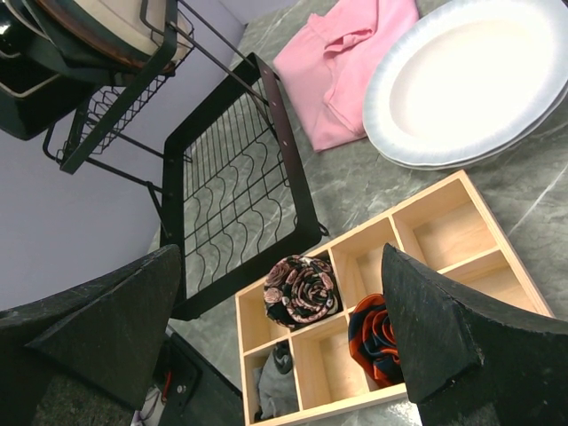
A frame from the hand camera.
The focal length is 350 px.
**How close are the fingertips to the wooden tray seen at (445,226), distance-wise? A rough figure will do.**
27 cm.

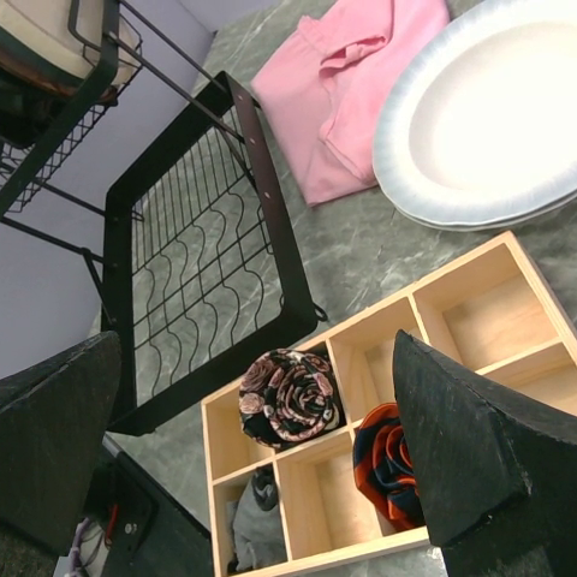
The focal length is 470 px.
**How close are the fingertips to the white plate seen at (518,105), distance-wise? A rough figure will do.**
34 cm.

